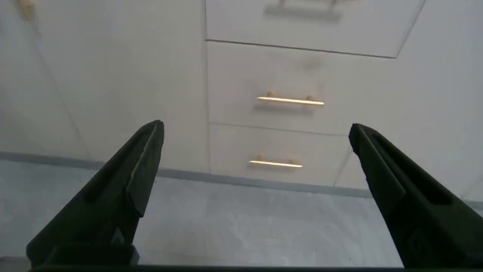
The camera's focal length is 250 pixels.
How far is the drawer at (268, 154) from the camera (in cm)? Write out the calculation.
True span ≈ 39.6 cm
Opposite edges: (210, 148), (342, 162)
Span in pixels = sqrt((342 - 210)^2 + (162 - 148)^2) = 133 px
Distance from the camera = focal length * true span / span in pixels = 250 * 39.6 / 133 = 74.4 cm
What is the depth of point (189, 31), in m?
0.497
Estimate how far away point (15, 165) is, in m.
0.889
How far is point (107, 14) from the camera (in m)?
0.490
